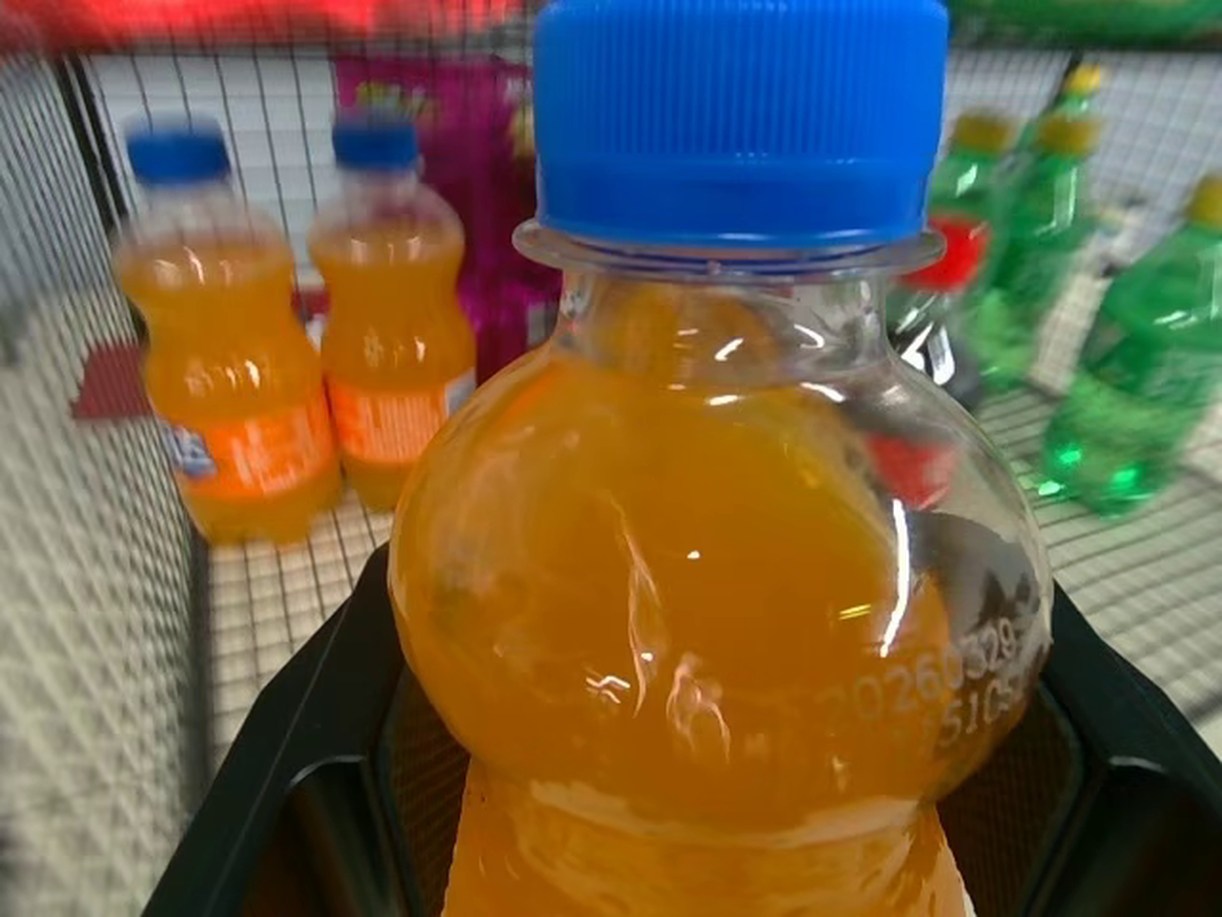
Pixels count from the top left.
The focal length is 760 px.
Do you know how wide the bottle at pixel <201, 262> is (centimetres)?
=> 5.5
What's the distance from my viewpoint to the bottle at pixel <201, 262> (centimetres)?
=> 25.8
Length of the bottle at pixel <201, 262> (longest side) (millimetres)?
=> 161
